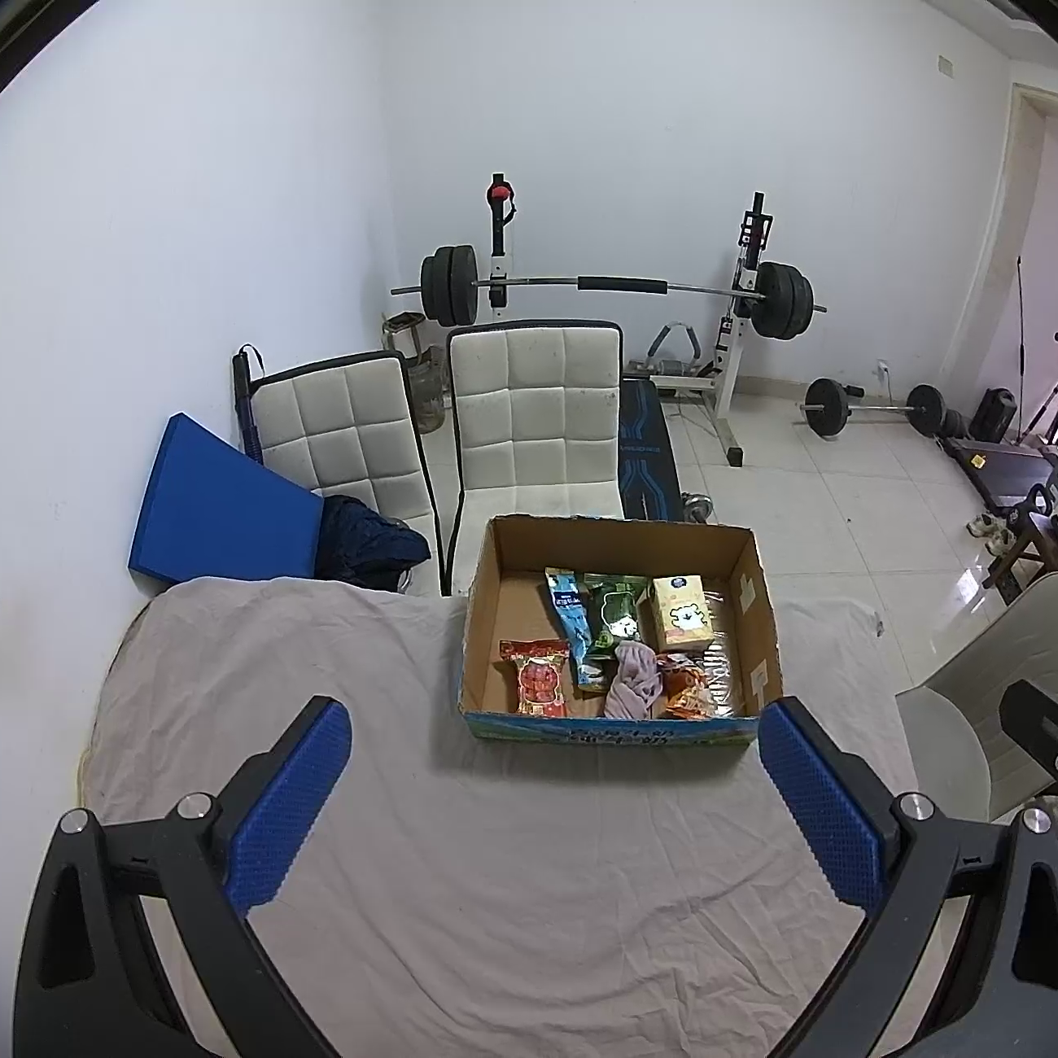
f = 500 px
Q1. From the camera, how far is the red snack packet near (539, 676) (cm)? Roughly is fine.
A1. 54 centimeters

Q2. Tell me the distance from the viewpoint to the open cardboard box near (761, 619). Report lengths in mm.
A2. 531 millimeters

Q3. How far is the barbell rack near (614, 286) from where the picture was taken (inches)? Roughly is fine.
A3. 62 inches

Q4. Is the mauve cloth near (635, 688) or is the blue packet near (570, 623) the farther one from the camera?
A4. the blue packet

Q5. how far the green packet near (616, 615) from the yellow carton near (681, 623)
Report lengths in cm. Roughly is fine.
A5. 8 centimeters

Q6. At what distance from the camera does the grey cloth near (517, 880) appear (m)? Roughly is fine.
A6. 0.41 meters

